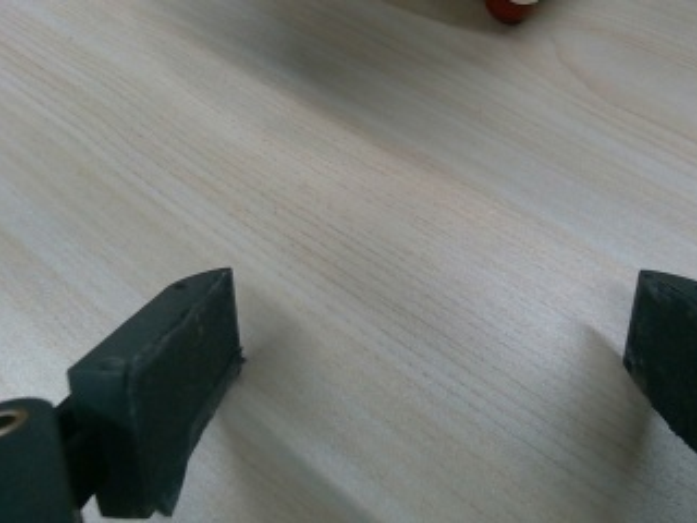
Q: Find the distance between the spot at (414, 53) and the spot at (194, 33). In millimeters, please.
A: The distance of the spot at (414, 53) from the spot at (194, 33) is about 72 mm.
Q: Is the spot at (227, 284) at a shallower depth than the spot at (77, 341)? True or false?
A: true
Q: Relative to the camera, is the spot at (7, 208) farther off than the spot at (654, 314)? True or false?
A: true
